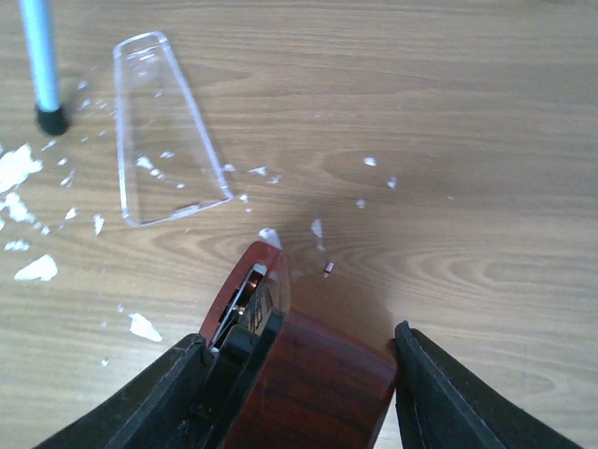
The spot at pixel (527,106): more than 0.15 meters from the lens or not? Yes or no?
yes
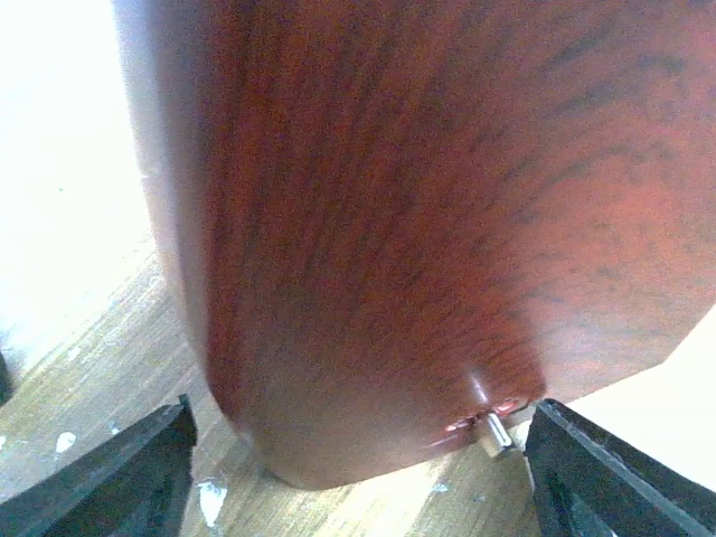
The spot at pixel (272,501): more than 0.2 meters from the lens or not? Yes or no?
no
